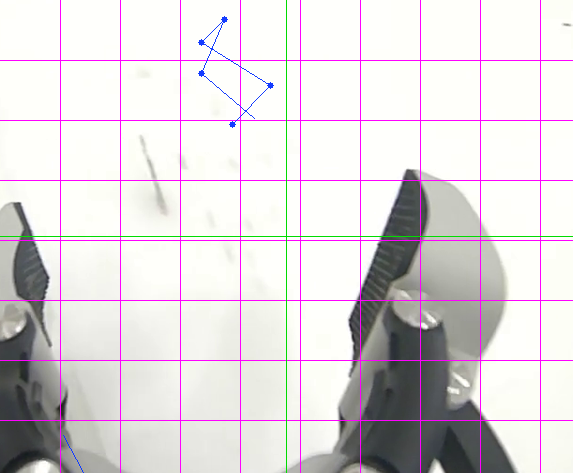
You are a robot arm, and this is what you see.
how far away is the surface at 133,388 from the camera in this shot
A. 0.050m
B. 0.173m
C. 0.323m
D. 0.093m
B
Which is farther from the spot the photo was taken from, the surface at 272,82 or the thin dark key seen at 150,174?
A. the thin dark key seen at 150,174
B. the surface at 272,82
B
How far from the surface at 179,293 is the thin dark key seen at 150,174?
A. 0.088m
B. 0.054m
B
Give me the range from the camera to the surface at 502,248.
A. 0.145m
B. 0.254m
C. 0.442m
B
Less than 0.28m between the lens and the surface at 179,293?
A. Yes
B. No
A
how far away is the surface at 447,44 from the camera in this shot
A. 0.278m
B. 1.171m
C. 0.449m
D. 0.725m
A
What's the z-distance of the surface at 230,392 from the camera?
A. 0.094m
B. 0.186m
B
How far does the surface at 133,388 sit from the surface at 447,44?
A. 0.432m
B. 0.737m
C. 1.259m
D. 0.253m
D
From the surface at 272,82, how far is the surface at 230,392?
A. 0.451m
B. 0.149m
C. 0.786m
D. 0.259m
B
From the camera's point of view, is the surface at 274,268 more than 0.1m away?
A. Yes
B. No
A
